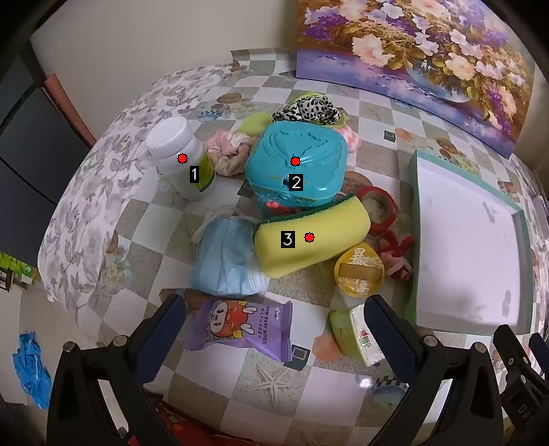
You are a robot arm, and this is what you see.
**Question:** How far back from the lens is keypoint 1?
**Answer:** approximately 0.193 m

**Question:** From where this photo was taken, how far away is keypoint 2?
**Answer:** approximately 0.160 m

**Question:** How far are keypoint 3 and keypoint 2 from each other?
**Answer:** approximately 0.061 m

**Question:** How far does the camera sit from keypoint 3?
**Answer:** approximately 0.153 m

